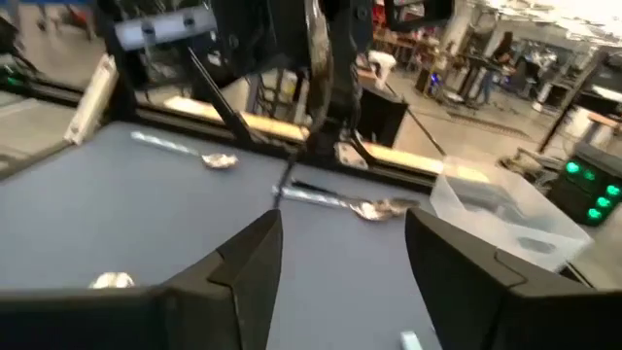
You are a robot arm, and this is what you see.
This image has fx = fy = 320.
In the direction the gripper is pointing, how far off is the spoon at (369, 210) (cm)? Round it. Number only.
33
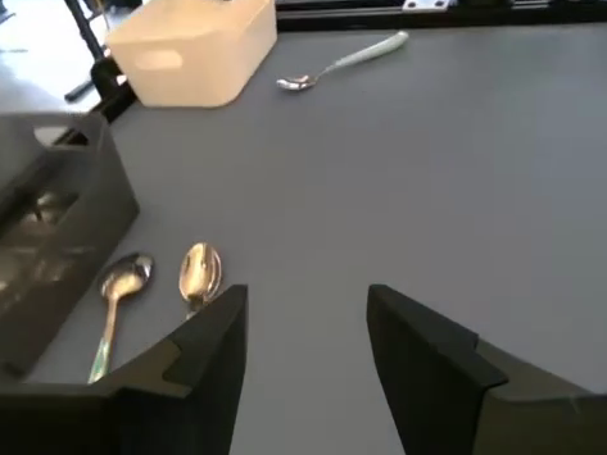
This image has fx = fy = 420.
In the direction the gripper is pointing, how far off is the silver spoon at (126, 276) (cm)? Round it. Number only.
16
